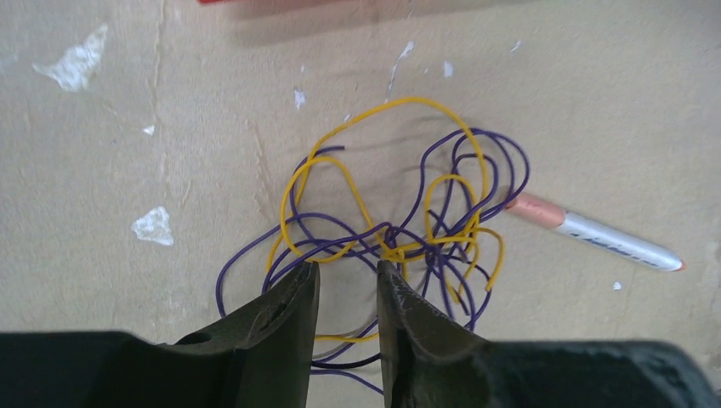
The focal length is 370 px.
Looking at the spot at pixel column 87, row 163 and the spot at pixel column 516, row 195, the camera sits closer to the spot at pixel column 87, row 163.
The distance between the camera and the spot at pixel column 300, row 335 comes out to 4.3 inches.
From the spot at pixel column 482, row 203 to the spot at pixel column 536, row 75 it is 2.8 inches.
The spot at pixel column 536, row 75 appears at a camera distance of 7.2 inches.
Of the spot at pixel column 280, row 299 and the spot at pixel column 482, row 203, the camera is farther from the spot at pixel column 482, row 203.
The distance between the camera and the spot at pixel column 561, row 150 comes out to 7.6 inches.
